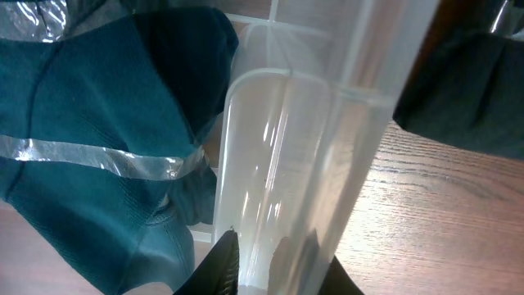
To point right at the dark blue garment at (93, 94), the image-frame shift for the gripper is up.
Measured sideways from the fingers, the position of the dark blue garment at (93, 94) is 67 millimeters left.
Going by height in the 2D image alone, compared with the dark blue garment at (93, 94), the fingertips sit lower.
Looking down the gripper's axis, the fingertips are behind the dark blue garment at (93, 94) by 33 millimeters.
